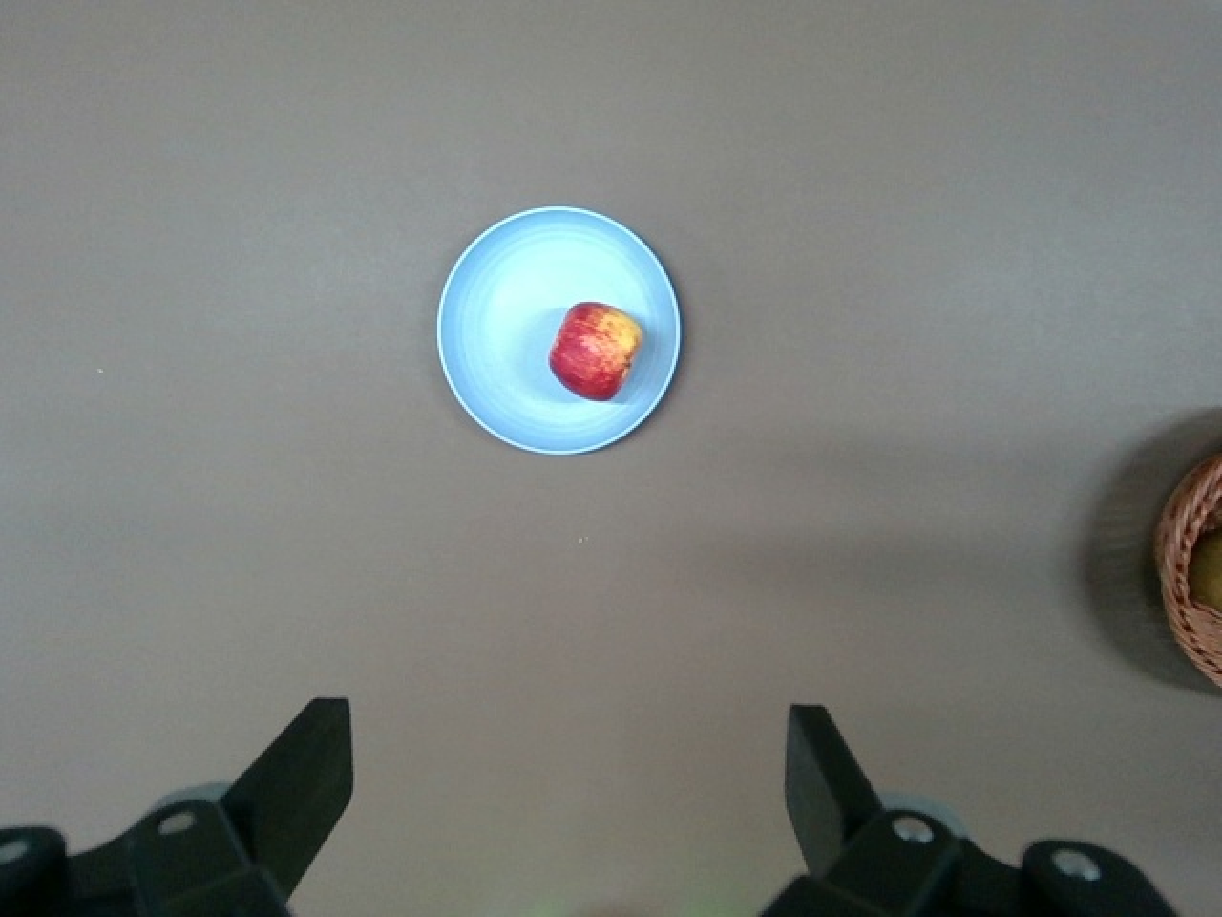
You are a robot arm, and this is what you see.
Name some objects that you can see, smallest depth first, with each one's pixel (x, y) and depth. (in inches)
- red apple: [594, 348]; 21.8 in
- blue plate: [503, 304]; 24.5 in

